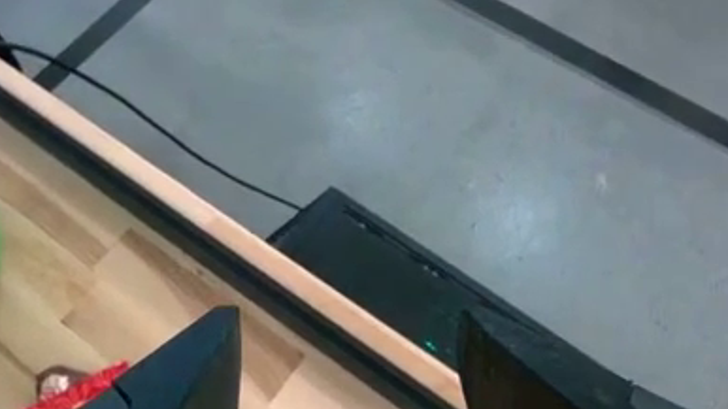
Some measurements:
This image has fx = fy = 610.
Camera-to-spot at pixel (598, 266) range? Round it.
Answer:
1.4 m.
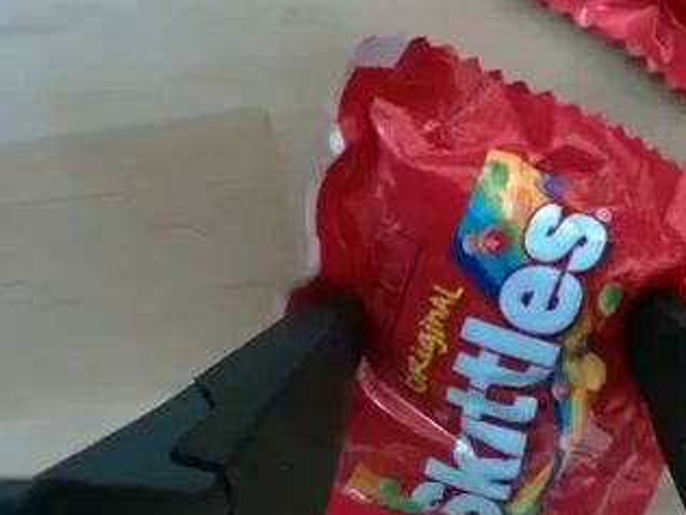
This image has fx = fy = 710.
Camera-to-red packet seen at (483, 359) range? Round it.
Answer:
0.1 m.
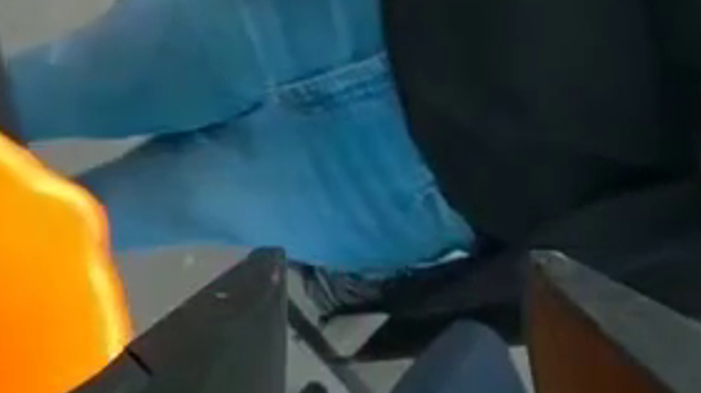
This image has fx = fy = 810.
Camera-to-orange cup seen at (3, 226) range? Round it.
Answer:
0.3 m.
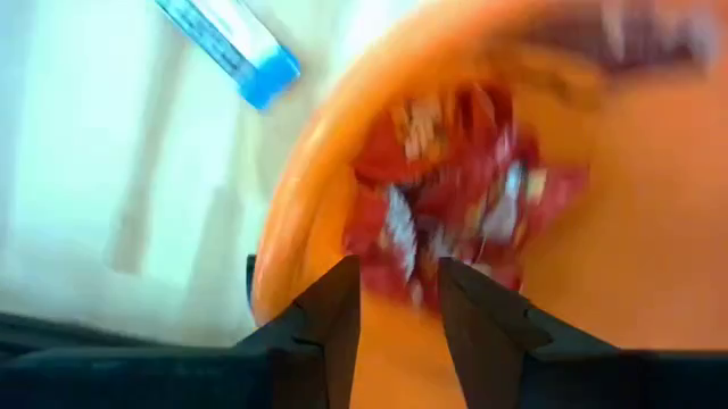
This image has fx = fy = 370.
Camera-to-blue-and-white candy seen at (229, 47) range? Round it.
Answer:
0.2 m.
